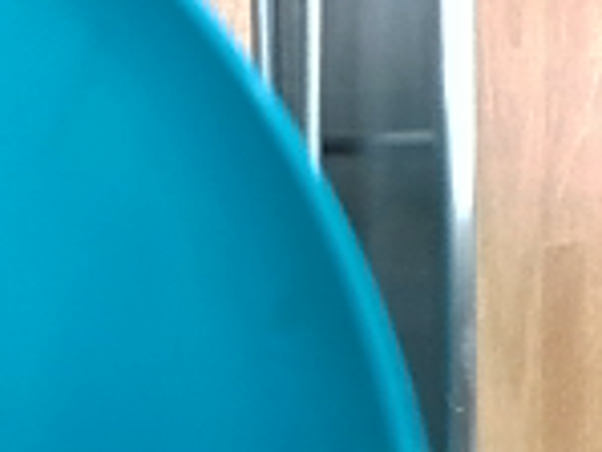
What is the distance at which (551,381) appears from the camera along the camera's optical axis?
37.6 cm

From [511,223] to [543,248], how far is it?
0.015 metres

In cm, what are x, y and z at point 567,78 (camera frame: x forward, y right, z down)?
(37.2, 7.9, -4.4)

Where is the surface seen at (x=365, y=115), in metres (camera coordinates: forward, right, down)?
(0.221, 0.012, -0.020)

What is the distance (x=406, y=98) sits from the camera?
0.211 meters

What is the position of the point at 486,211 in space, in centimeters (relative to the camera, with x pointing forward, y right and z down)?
(35.8, 5.4, -0.4)

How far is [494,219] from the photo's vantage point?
1.181 ft

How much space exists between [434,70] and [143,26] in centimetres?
8.1

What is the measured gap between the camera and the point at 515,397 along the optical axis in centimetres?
36.8

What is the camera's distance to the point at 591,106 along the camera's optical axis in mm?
378

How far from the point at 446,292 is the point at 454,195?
0.62 inches

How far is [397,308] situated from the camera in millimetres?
216

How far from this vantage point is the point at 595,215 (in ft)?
1.253

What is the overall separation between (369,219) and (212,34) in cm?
10.4

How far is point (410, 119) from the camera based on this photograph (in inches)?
8.29

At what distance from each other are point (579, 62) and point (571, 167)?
0.031m

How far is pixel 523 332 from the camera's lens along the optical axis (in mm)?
369
